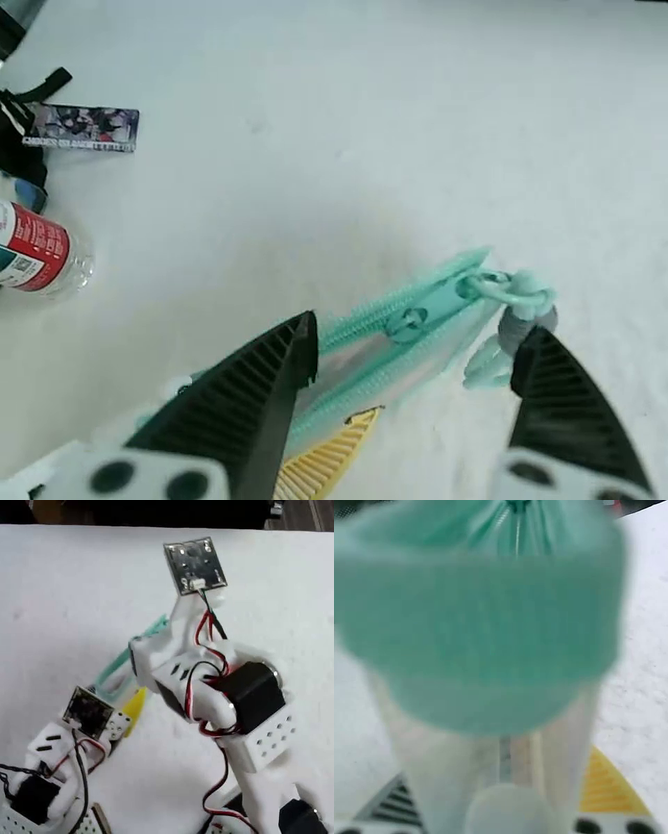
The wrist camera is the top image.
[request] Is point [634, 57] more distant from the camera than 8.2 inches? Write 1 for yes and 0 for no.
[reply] 1
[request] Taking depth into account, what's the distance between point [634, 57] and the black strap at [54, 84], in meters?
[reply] 0.558 meters
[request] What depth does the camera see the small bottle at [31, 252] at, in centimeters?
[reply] 36.5 centimeters
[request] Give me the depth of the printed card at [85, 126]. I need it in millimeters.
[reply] 458 millimeters
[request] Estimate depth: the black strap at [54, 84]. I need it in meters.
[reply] 0.508 meters
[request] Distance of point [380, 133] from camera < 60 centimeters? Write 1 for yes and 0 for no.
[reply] 1
